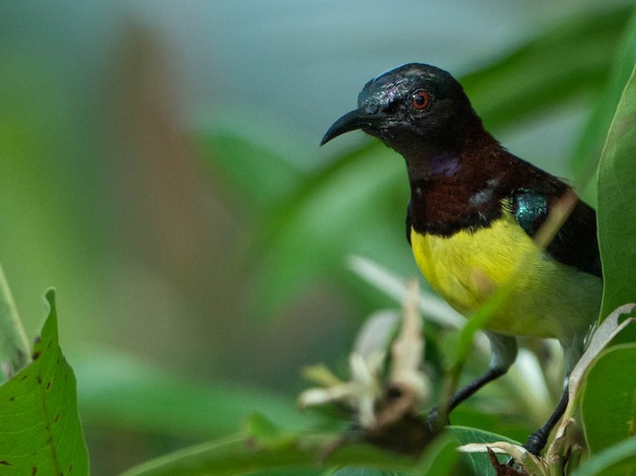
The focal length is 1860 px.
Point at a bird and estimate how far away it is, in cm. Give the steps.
Position in the image: (488, 222)
Endpoints: (393, 69), (567, 396)
Size in pixels = √((567 − 393)² + (396 − 69)²) = 370 px
Physical size ≈ 7.3 cm
Depth = focal length × physical size ÷ size in pixels = 1860 × 7.3 ÷ 370 = 36.7 cm
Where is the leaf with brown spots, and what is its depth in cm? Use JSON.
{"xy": [33, 454], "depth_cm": 31.6}
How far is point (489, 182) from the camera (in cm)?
36.7
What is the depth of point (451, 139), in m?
0.370
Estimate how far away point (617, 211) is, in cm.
31.5
